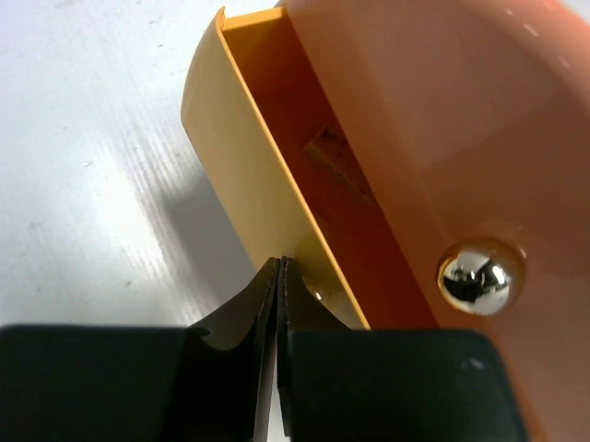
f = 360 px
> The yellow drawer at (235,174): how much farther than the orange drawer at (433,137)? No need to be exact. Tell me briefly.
Approximately 49 mm.
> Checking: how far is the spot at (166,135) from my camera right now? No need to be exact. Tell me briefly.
Approximately 277 mm.
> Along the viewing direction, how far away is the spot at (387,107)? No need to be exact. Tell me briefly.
113 mm or so.
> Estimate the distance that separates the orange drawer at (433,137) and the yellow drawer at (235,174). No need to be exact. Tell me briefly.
Looks like 82 mm.
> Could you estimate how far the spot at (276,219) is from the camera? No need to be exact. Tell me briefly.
138 mm, roughly.
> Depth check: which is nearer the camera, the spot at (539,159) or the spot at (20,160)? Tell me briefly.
The spot at (539,159).
